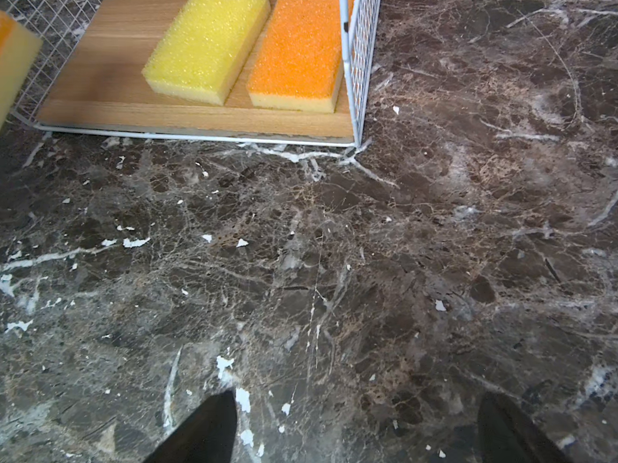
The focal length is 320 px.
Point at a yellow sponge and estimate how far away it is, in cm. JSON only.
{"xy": [197, 61], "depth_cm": 26.4}
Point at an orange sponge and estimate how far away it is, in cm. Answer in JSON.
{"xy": [297, 72], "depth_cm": 25.1}
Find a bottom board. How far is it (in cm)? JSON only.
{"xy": [100, 98], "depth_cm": 28.6}
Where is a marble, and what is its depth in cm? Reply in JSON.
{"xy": [553, 246], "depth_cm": 22.0}
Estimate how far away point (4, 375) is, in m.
0.217
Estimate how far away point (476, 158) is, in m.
0.249
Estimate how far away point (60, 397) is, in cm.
21.0
